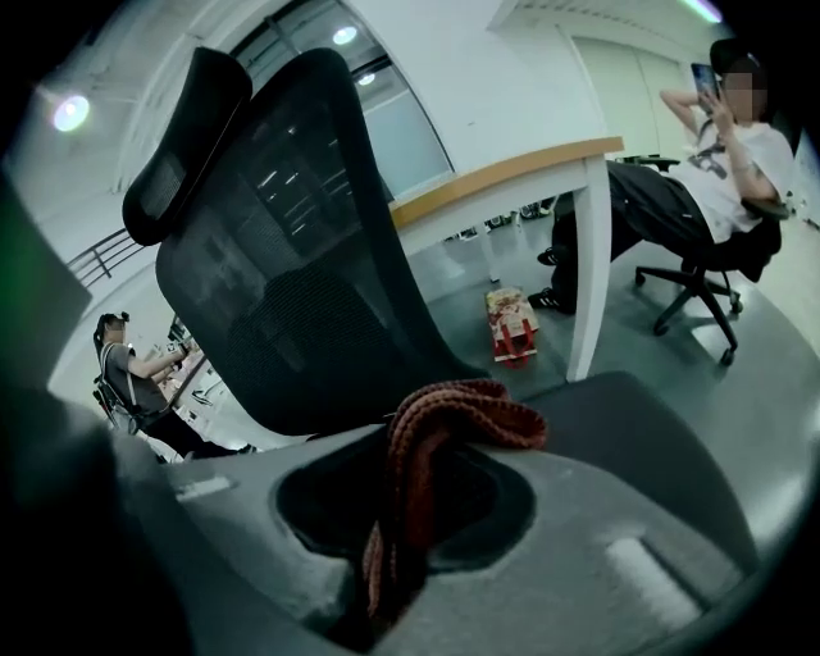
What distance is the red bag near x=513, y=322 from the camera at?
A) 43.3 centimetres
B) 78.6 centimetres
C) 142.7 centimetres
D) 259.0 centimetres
B)
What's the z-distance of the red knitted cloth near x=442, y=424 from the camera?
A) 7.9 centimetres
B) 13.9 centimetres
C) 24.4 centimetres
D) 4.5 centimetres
A)
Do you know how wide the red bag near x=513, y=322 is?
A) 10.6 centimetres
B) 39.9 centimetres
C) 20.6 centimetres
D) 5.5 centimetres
C)
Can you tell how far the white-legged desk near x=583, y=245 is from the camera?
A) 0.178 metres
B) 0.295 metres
B)
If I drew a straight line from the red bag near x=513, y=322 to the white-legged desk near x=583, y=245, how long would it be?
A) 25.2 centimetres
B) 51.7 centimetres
B)
